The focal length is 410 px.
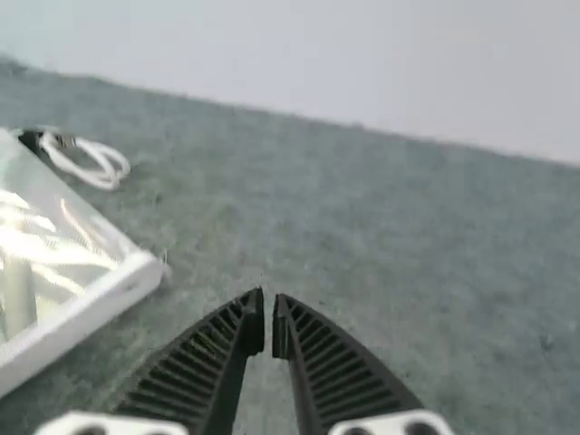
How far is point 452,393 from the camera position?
0.687 ft

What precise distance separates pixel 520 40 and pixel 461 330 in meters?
0.242

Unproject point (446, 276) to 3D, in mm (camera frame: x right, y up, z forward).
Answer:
(96, -38, 263)

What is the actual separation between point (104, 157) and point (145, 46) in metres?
0.134

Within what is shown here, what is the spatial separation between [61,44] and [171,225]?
264 mm

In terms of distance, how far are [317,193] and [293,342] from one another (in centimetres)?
21.5

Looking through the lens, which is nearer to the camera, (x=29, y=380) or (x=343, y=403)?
(x=343, y=403)

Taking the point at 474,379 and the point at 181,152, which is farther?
the point at 181,152

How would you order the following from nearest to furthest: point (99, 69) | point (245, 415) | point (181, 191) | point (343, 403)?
point (343, 403) → point (245, 415) → point (181, 191) → point (99, 69)

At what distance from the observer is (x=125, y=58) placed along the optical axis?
0.400 metres

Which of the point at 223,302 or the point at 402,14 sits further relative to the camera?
the point at 402,14

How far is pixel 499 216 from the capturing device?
311 mm

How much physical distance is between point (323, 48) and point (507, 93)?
0.163m

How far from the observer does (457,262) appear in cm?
27.3

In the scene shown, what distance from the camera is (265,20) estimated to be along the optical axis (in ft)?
1.185

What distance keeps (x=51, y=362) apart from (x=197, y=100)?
0.269m

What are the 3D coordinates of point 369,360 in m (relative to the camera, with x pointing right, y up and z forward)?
(0.017, -0.033, 0.094)

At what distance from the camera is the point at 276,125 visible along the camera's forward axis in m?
0.377

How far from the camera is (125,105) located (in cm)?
38.1

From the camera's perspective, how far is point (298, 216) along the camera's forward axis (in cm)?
29.3

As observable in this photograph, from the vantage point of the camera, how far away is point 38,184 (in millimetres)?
300

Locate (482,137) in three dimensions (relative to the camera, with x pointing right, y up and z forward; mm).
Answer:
(168, 73, 371)

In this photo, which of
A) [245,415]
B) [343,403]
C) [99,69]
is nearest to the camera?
[343,403]
